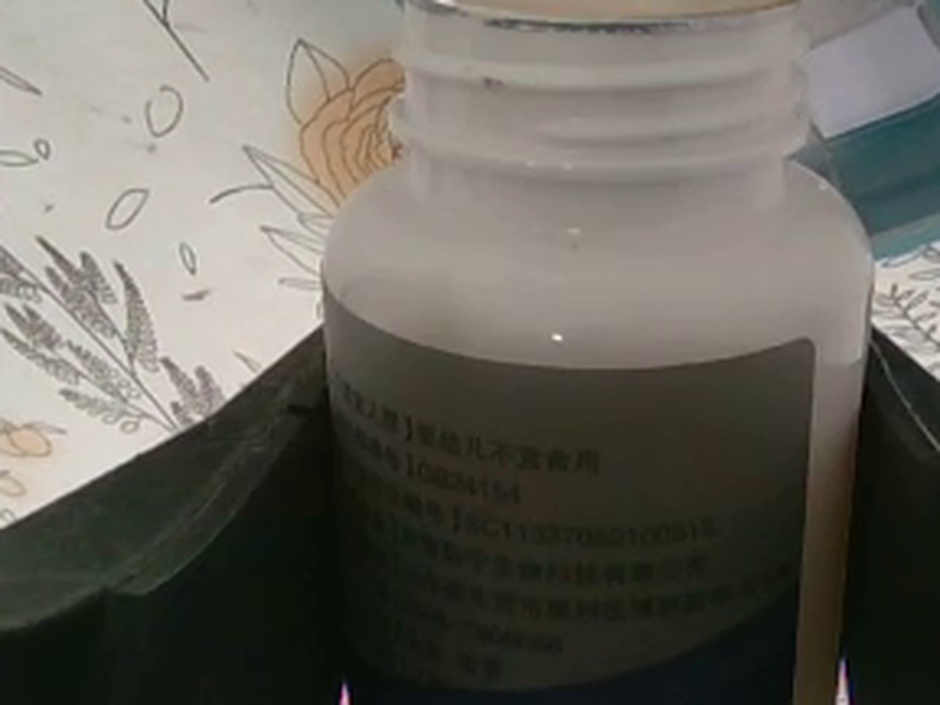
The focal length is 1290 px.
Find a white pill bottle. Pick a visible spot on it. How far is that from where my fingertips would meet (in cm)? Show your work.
Where the fingertips would meet: at (602, 342), depth ≈ 14.9 cm
White pill bottle: at (595, 301), depth ≈ 9.8 cm
Forward = object depth − fingertip depth = 9.8 − 14.9 = -5.1 cm
Right of the fingertips ≈ 0.0 cm
Down from the fingertips ≈ -1.0 cm
Total distance = √(forward² + right² + down²) = √((-5.1)² + 0.0² + (-1.0)²) = 5.2 cm
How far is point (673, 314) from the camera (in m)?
0.098
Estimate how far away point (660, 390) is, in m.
0.098
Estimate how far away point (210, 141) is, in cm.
20.1
